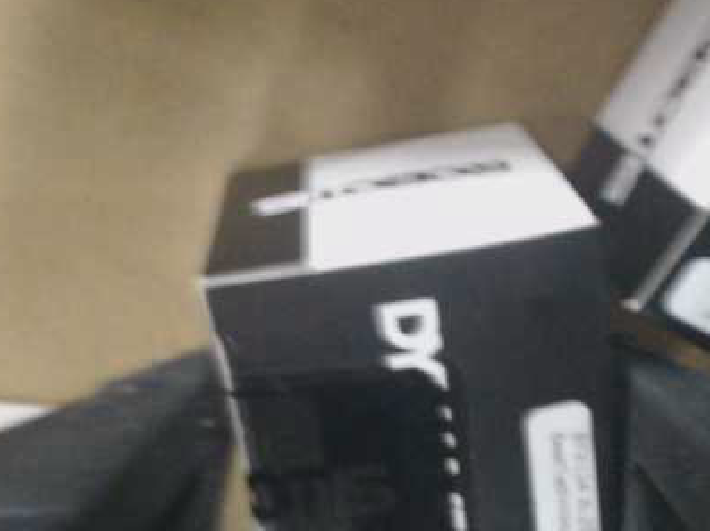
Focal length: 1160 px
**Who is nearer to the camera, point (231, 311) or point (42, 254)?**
point (231, 311)

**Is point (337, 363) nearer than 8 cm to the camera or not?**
no

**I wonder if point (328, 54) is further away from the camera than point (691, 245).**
yes

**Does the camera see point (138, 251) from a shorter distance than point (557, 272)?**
no

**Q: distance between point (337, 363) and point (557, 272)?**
3 cm

